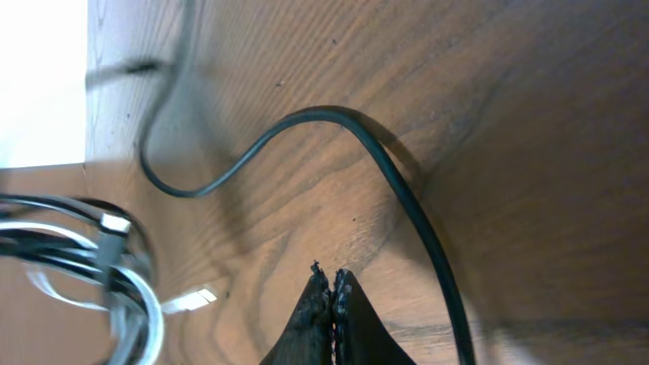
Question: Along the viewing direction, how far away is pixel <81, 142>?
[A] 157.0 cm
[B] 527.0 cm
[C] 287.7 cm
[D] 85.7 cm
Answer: [D] 85.7 cm

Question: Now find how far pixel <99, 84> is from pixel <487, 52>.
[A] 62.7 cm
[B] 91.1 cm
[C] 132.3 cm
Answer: [A] 62.7 cm

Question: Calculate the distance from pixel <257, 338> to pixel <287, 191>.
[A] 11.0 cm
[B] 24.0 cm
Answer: [A] 11.0 cm

